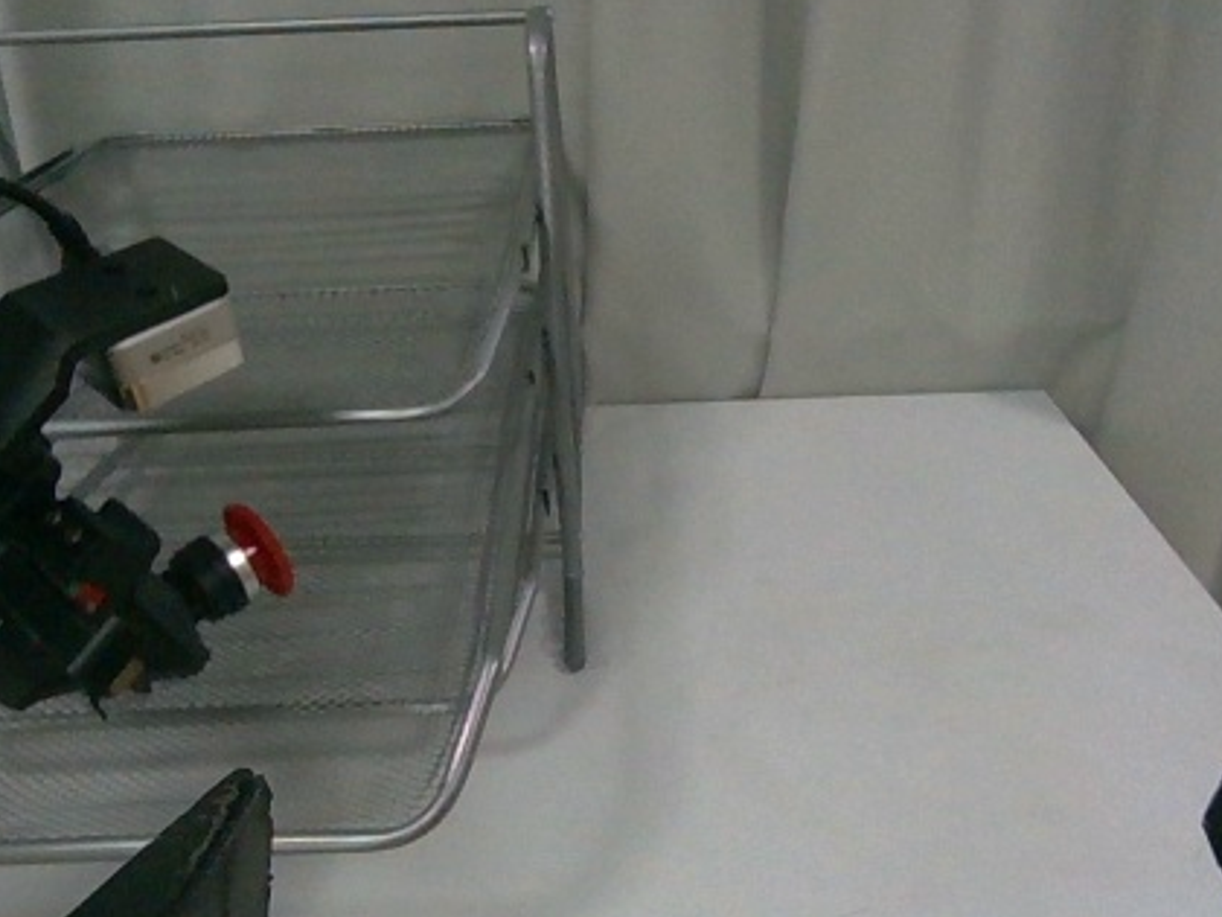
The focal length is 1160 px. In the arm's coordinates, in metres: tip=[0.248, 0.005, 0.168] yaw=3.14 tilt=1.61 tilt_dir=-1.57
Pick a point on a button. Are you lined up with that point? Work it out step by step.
Button: at (260, 554)
Where the gripper would land, going straight down: below the picture
Error right in the picture ≈ -0.131 m
Error up in the picture ≈ 0.269 m
Picture right, in the arm's axes = (cos(yaw), sin(yaw)) = (cos(3.14), sin(3.14)) = (-1.000, 0.002)
Picture up, in the arm's axes = (-sin(yaw), cos(yaw)) = (-0.002, -1.000)
Move = error right × picture right + error up × picture up = -0.131 × (-1.000, 0.002) + 0.269 × (-0.002, -1.000) = (0.130, -0.269) m
Goal = tip + move = (0.248, 0.005) + (0.130, -0.269) = (0.378, -0.264) m
Length of the move = √(0.130² + (-0.269)²) = 0.299 m
Lined up (within 0.02 m)? 0.299 ≥ 0.02, so no
